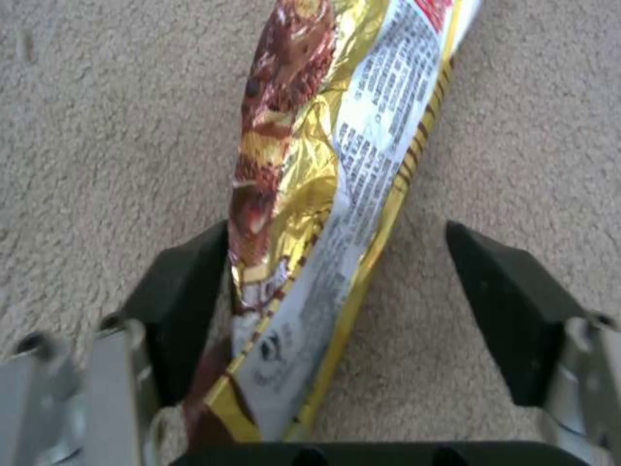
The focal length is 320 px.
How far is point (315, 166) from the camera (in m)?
0.101
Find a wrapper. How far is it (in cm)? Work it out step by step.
Position in the image: (350, 76)
Edge pixels: (234, 184), (385, 241)
Size in pixels = √((385 - 234)² + (241 - 184)²) = 161 px
Physical size ≈ 5.4 cm
Depth = focal length · physical size / size in pixels = 320 · 5.4 / 161 = 10.7 cm
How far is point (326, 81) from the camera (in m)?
0.106
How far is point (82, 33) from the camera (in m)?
0.138
